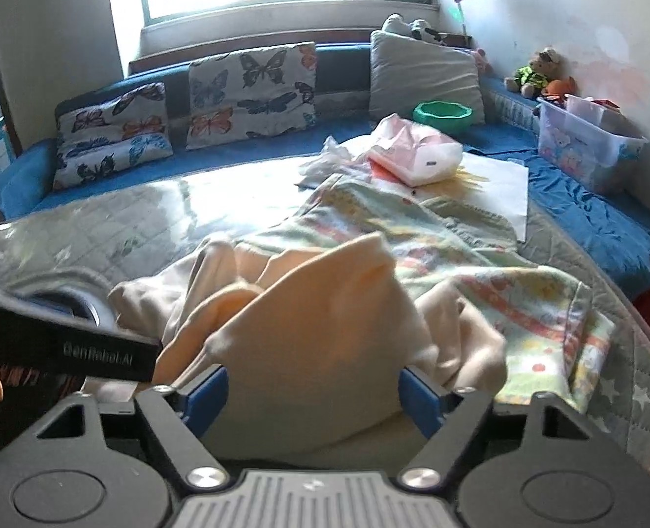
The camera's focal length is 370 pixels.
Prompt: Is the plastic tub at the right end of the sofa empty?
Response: No, it has things in it.

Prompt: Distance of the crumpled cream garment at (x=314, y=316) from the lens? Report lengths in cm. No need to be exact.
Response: Along the camera's viewing axis, the crumpled cream garment at (x=314, y=316) is 18 cm out.

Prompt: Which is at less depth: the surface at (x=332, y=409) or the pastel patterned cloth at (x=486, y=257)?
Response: Of the surface at (x=332, y=409) and the pastel patterned cloth at (x=486, y=257), the lower depth value goes to the surface at (x=332, y=409).

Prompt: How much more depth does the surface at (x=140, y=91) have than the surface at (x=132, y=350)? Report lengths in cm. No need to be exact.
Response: Taking the surface at (x=132, y=350) as the reference, the surface at (x=140, y=91) is farther away by 129 cm.

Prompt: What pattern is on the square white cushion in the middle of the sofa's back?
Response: Butterflies

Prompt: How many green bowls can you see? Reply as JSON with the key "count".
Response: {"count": 1}

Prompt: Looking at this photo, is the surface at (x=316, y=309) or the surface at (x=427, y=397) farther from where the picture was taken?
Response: Between the surface at (x=316, y=309) and the surface at (x=427, y=397), the more distant from the lens is the surface at (x=316, y=309).

